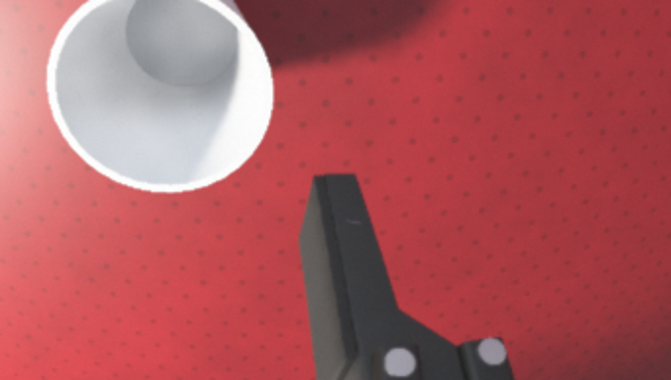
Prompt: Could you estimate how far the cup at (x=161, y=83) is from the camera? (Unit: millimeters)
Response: Approximately 295 millimeters.

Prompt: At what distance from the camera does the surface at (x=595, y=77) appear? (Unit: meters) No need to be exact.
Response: It's roughly 0.33 meters from the lens.

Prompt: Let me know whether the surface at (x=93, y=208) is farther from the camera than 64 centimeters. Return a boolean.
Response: False

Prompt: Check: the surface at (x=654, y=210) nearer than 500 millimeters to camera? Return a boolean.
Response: True

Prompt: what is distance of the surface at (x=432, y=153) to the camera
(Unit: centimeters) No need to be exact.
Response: The camera is 34 centimeters from the surface at (x=432, y=153).

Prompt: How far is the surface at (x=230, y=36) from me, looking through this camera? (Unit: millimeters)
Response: That's 286 millimeters.

